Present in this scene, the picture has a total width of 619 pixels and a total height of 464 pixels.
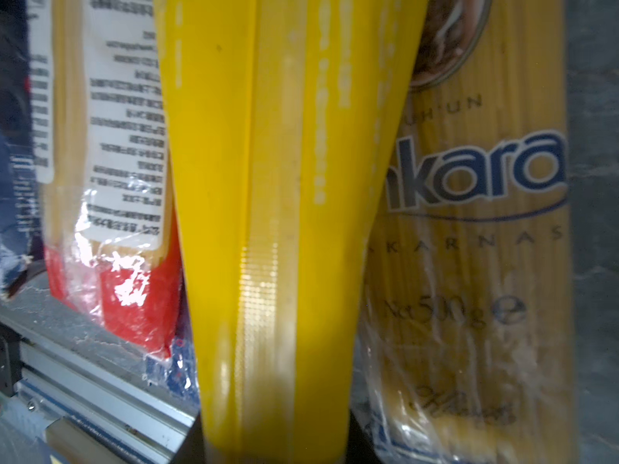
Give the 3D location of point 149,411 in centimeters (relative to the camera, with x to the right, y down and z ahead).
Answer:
(-13.1, 13.8, 19.8)

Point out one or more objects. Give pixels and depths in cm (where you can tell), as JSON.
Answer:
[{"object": "red spaghetti pack", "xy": [115, 161], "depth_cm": 9.5}, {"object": "slim yellow plastic spaghetti pack", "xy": [276, 201]}]

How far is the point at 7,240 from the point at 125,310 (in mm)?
71

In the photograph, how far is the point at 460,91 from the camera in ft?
0.30

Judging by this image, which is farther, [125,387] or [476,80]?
[125,387]

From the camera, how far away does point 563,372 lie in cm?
9.9

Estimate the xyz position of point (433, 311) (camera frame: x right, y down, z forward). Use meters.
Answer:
(0.045, 0.028, 0.104)

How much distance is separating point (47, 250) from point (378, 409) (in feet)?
0.56

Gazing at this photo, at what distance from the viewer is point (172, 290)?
11.3cm

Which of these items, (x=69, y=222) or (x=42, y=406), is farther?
(x=42, y=406)

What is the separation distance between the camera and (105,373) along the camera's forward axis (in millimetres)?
205

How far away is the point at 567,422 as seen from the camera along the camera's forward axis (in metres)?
0.10

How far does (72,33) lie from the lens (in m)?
0.09

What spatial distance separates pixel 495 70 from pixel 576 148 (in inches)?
2.02

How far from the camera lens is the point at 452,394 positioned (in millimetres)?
106

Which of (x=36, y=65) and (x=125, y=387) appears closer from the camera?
(x=36, y=65)

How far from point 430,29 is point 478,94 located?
25mm

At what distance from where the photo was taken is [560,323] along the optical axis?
97 mm
